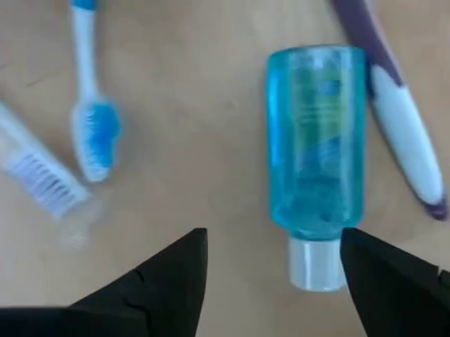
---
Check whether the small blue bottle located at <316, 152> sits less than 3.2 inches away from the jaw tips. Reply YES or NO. YES
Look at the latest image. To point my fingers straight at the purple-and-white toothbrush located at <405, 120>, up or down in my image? up
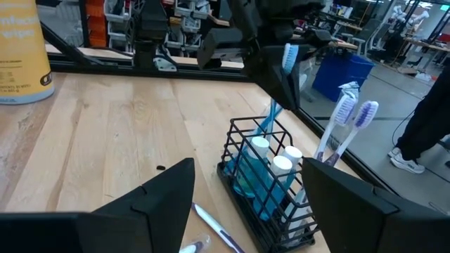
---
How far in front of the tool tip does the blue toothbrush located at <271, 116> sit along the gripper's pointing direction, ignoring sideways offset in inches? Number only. 8.4
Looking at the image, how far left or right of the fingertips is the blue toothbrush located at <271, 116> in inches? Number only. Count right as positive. +2.1
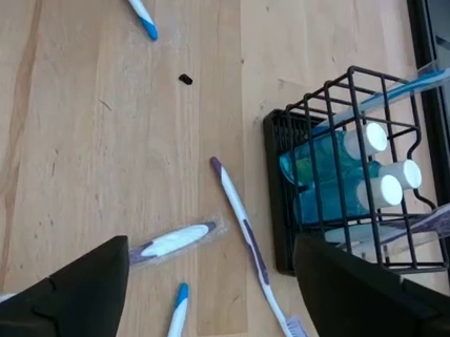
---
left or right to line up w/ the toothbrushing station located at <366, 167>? right
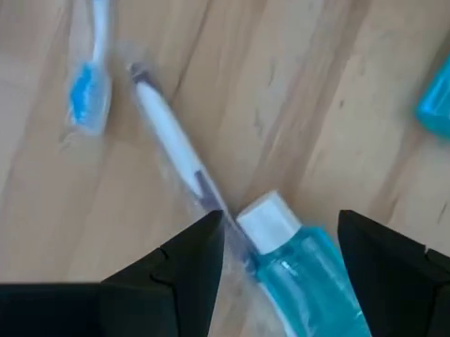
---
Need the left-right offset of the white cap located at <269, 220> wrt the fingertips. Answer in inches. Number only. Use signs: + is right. -0.1
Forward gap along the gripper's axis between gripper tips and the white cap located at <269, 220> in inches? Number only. 0.8
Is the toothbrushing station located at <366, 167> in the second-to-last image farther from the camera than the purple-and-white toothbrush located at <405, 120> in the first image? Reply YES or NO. YES
